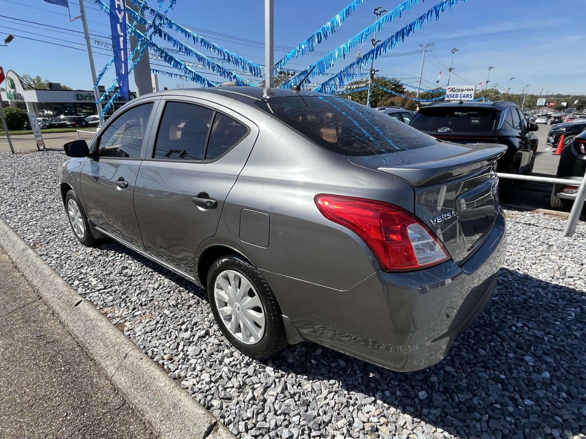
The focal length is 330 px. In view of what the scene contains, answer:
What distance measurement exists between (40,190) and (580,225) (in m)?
9.80

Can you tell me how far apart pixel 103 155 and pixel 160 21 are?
5598 mm

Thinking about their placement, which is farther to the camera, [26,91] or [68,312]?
[26,91]

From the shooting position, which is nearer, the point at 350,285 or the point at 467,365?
the point at 350,285

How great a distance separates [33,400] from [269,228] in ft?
5.93

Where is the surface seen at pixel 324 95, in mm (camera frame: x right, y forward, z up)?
(257, 2727, 1018)

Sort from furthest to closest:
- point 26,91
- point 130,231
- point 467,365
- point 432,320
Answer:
point 26,91 > point 130,231 > point 467,365 > point 432,320

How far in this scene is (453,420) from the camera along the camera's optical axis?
1.77 metres

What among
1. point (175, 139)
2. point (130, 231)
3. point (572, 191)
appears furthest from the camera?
point (572, 191)

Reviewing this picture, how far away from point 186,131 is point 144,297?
1558 millimetres

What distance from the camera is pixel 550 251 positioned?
3754 mm

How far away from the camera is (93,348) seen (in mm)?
2404

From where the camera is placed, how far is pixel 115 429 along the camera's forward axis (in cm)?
181

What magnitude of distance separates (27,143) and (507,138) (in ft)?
70.7

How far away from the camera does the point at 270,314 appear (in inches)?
76.3

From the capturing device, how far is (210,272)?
2238mm

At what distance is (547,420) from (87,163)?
4.24m

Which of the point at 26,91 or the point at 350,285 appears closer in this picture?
the point at 350,285

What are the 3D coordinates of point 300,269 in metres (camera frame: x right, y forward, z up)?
(0.04, 1.67, -0.25)

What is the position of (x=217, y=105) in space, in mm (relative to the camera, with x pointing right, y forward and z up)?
(-511, 2242, 768)

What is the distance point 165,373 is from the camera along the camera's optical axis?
2.09m

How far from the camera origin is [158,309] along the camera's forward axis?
2799 millimetres

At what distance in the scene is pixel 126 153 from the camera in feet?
9.71
